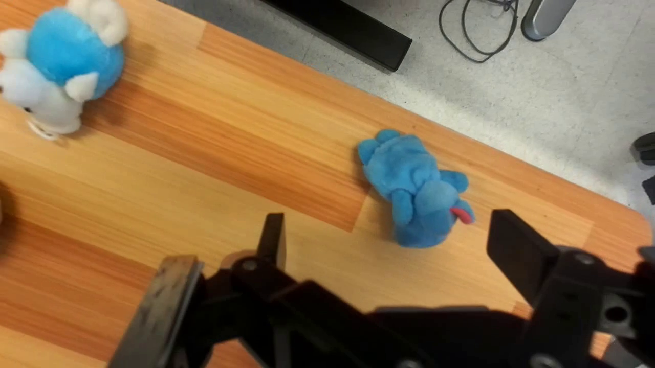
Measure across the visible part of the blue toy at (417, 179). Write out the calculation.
Physical size ≈ 6.7 cm
Edges: (394, 129), (445, 239)
Apparent size = sqrt((445 - 394)^2 + (239 - 129)^2) = 121 px
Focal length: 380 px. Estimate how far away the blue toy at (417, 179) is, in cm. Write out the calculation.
Depth = focal length * physical size / apparent size = 380 * 6.7 / 121 = 21.0 cm
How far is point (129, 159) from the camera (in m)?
0.21
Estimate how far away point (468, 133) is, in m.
0.85
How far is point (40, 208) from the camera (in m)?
0.20
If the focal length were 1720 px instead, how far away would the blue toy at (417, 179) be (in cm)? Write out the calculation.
Depth = focal length * physical size / apparent size = 1720 * 6.7 / 121 = 95.2 cm
